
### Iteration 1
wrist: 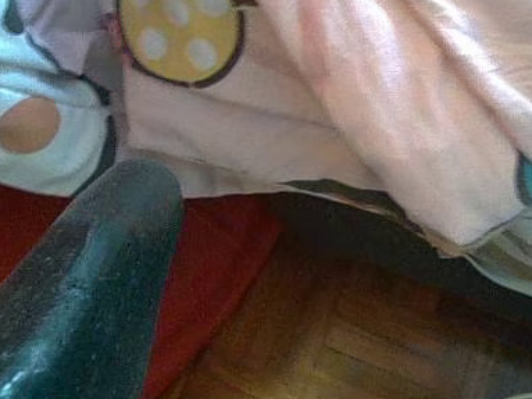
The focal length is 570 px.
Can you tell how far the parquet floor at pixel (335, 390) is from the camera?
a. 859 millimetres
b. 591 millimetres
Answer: b. 591 millimetres
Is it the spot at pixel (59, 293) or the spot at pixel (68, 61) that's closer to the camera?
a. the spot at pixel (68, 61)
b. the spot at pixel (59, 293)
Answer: b. the spot at pixel (59, 293)
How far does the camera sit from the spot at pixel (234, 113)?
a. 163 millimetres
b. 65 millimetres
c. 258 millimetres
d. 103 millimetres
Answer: c. 258 millimetres
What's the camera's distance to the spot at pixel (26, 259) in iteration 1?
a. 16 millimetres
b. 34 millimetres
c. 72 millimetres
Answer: c. 72 millimetres

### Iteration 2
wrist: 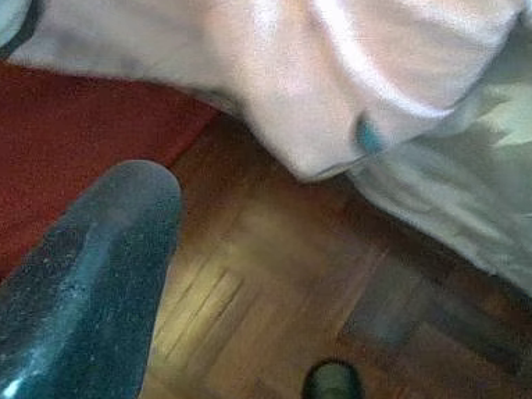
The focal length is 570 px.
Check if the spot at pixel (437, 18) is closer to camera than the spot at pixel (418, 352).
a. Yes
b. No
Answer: a. Yes
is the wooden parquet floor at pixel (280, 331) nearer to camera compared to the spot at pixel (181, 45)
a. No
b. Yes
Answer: a. No

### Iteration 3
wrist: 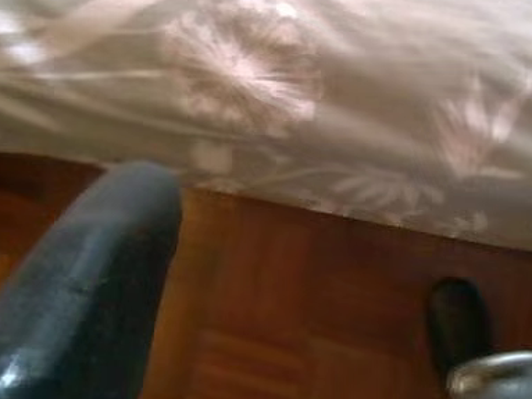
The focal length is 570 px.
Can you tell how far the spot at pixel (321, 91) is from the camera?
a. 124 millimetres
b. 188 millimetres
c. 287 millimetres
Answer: c. 287 millimetres
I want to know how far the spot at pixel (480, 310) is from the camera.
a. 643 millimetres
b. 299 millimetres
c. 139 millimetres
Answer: a. 643 millimetres
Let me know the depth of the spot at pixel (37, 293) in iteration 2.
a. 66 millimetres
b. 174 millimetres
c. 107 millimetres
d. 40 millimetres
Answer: a. 66 millimetres
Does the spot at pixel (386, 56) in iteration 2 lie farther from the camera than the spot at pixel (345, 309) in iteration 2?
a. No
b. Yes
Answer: a. No

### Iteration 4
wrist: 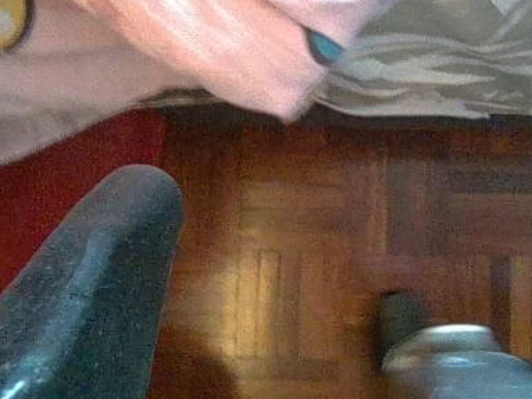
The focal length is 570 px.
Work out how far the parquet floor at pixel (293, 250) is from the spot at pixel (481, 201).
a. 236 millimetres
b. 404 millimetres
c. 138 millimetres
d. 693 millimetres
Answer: a. 236 millimetres
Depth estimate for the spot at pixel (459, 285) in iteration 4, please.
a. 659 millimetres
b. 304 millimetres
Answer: a. 659 millimetres
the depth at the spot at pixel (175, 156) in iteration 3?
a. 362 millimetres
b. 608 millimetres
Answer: a. 362 millimetres

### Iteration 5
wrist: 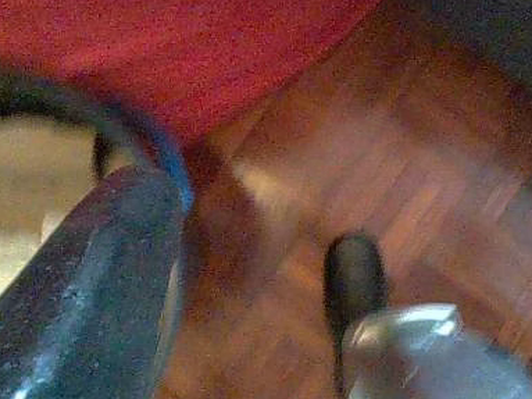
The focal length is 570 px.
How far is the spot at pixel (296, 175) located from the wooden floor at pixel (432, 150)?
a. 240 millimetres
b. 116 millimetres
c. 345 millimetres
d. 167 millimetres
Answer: d. 167 millimetres
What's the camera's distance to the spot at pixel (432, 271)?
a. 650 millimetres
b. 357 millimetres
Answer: a. 650 millimetres
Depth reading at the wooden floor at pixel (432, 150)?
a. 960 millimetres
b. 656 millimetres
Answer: b. 656 millimetres
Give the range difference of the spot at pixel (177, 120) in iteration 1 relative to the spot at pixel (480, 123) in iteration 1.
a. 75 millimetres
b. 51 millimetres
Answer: a. 75 millimetres
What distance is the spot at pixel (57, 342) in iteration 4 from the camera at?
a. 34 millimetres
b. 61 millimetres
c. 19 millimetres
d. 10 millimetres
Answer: b. 61 millimetres
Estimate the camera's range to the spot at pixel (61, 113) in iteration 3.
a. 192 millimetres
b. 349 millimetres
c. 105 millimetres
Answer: b. 349 millimetres
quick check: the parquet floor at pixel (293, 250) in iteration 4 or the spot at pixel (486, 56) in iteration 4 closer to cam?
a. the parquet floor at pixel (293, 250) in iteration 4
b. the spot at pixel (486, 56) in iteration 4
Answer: b. the spot at pixel (486, 56) in iteration 4
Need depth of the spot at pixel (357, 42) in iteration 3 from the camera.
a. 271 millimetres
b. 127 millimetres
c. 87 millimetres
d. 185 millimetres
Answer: a. 271 millimetres
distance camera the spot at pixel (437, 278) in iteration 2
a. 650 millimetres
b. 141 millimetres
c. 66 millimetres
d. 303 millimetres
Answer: a. 650 millimetres
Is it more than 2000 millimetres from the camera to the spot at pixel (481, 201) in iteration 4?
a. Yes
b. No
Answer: b. No
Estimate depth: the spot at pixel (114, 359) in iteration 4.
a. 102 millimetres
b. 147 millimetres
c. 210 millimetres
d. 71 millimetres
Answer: d. 71 millimetres
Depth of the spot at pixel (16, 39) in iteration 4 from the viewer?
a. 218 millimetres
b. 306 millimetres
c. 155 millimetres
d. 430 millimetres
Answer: b. 306 millimetres
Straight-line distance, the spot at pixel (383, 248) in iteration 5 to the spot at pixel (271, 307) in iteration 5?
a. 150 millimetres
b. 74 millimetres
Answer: a. 150 millimetres
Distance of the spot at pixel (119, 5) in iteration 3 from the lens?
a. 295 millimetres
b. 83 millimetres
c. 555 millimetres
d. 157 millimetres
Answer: a. 295 millimetres
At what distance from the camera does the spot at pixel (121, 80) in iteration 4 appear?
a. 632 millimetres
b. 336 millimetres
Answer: b. 336 millimetres
